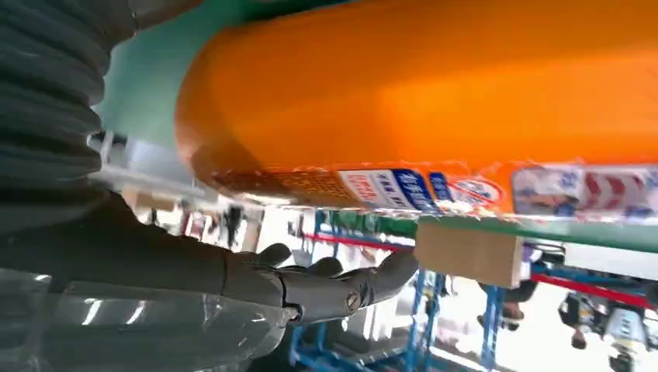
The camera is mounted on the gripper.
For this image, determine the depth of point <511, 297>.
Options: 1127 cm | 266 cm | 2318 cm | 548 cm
266 cm
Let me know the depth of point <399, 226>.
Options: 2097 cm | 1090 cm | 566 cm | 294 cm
294 cm
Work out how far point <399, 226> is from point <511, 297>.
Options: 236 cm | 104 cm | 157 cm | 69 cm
104 cm
